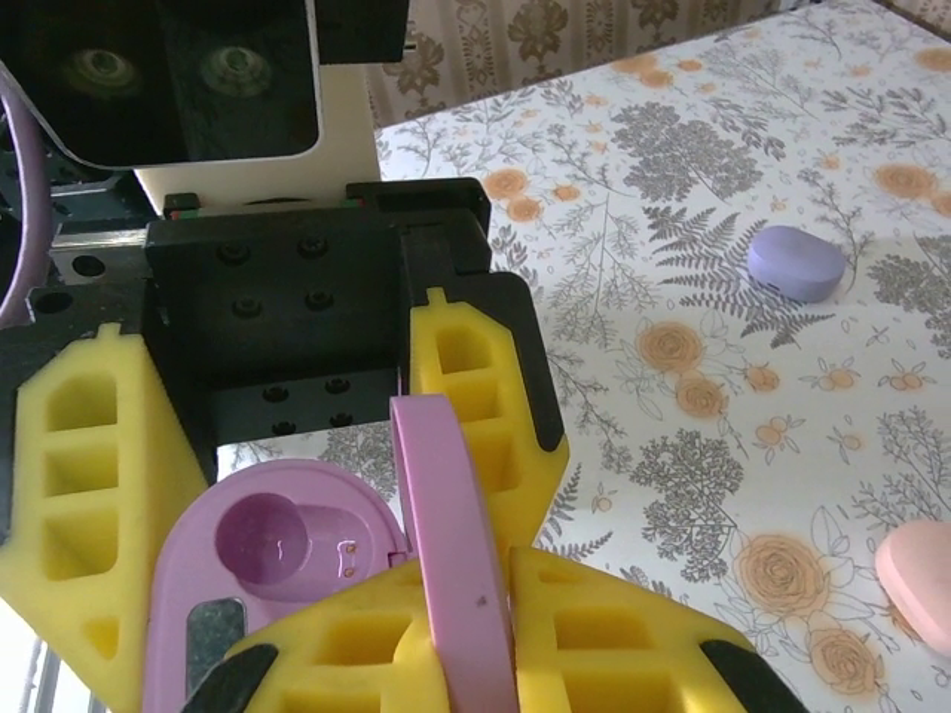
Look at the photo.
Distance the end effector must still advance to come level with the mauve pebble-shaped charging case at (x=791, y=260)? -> 28.9 cm
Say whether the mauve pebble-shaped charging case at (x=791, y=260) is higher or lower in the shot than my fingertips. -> Higher
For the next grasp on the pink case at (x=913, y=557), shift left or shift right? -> Right
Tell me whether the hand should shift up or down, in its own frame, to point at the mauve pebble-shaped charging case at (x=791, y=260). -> Down
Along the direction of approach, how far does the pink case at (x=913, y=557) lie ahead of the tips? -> 12.3 cm
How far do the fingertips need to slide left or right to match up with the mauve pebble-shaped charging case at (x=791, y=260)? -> 20.0 cm right
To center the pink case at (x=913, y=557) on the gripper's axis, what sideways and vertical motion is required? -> 19.3 cm right, then 11.8 cm down
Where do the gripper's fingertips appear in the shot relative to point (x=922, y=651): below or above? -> Above
